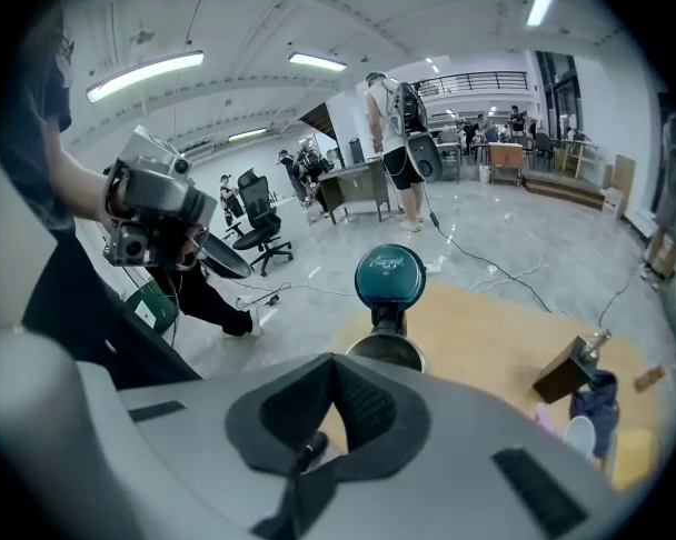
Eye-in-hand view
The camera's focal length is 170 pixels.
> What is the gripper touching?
A shiny teal, rounded object
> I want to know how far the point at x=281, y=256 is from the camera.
It's about 2219 mm away.
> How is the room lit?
By bright ceiling tube lights
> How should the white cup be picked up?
Gently, by its sides
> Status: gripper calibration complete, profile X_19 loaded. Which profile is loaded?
Profile X_19 is loaded.
